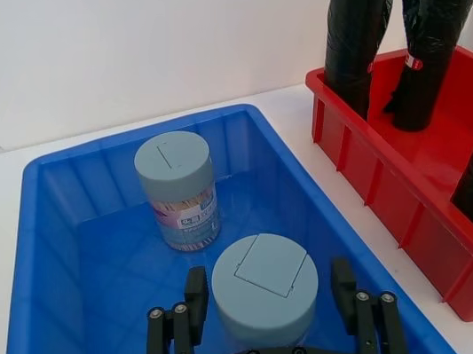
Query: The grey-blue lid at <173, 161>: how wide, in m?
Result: 0.045 m
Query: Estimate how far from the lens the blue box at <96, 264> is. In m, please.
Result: 0.256 m
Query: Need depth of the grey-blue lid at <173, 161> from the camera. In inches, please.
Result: 8.7 in
